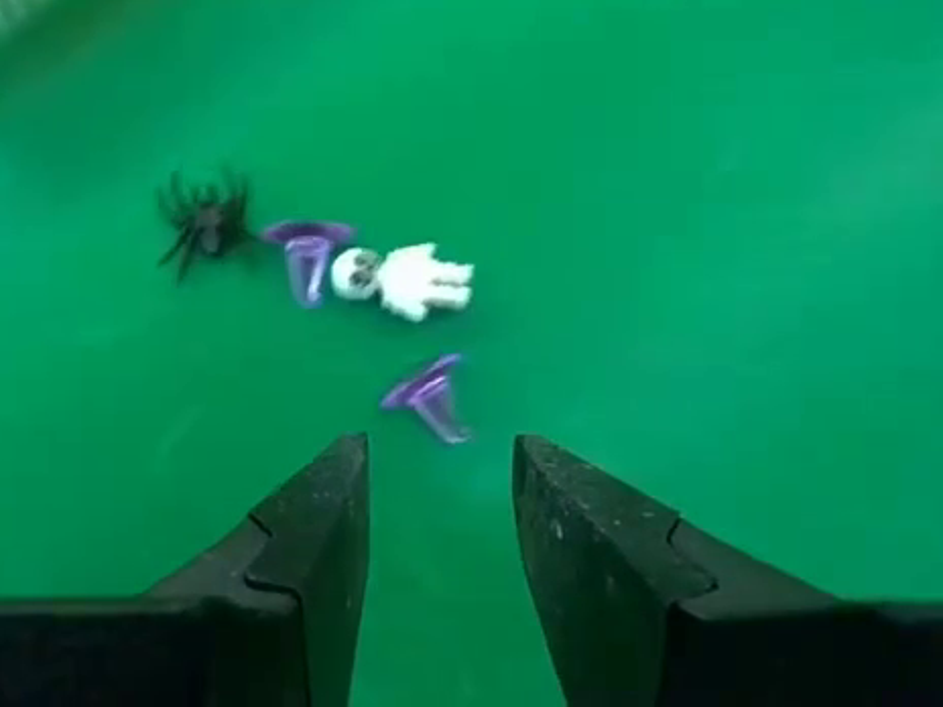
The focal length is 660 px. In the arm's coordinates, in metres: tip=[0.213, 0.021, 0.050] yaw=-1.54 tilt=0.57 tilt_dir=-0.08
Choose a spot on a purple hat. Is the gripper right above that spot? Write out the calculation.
Purple hat: pixel (429, 395)
Spot straight below the gripper: (407, 474)
Gap right in the picture ≈ 0.006 m
Gap up in the picture ≈ 0.021 m
Picture right, in the arm's axes = (cos(yaw), sin(yaw)) = (cos(-1.54), sin(-1.54)) = (0.031, -1.000)
Picture up, in the arm's axes = (-sin(yaw), cos(yaw)) = (1.000, 0.031)
Move = gap right × picture right + gap up × picture up = 0.006 × (0.031, -1.000) + 0.021 × (1.000, 0.031) = (0.021, -0.005) m
New position = tip + move = (0.213, 0.021) + (0.021, -0.005) = (0.234, 0.016) m
Distance to move = √(0.021² + (-0.005)²) = 0.022 m
Lined up (within 0.02 m)? 0.022 ≥ 0.02, so no
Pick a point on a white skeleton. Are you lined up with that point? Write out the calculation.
White skeleton: pixel (403, 281)
Spot straight below the gripper: (407, 474)
Gap right in the picture ≈ -0.001 m
Gap up in the picture ≈ 0.049 m
Picture right, in the arm's axes = (cos(yaw), sin(yaw)) = (cos(-1.54), sin(-1.54)) = (0.031, -1.000)
Picture up, in the arm's axes = (-sin(yaw), cos(yaw)) = (1.000, 0.031)
Move = gap right × picture right + gap up × picture up = -0.001 × (0.031, -1.000) + 0.049 × (1.000, 0.031) = (0.049, 0.003) m
New position = tip + move = (0.213, 0.021) + (0.049, 0.003) = (0.262, 0.024) m
Distance to move = √(0.049² + 0.003²) = 0.049 m
Lined up (within 0.02 m)? 0.049 ≥ 0.02, so no
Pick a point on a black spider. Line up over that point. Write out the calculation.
Black spider: pixel (206, 218)
Spot straight below the gripper: (407, 474)
Gap right in the picture ≈ -0.055 m
Gap up in the picture ≈ 0.069 m
Picture right, in the arm's axes = (cos(yaw), sin(yaw)) = (cos(-1.54), sin(-1.54)) = (0.031, -1.000)
Picture up, in the arm's axes = (-sin(yaw), cos(yaw)) = (1.000, 0.031)
Move = gap right × picture right + gap up × picture up = -0.055 × (0.031, -1.000) + 0.069 × (1.000, 0.031) = (0.067, 0.057) m
New position = tip + move = (0.213, 0.021) + (0.067, 0.057) = (0.280, 0.078) m
Distance to move = √(0.067² + 0.057²) = 0.088 m
Lined up before the move (within 0.02 m)? 0.088 ≥ 0.02, so no
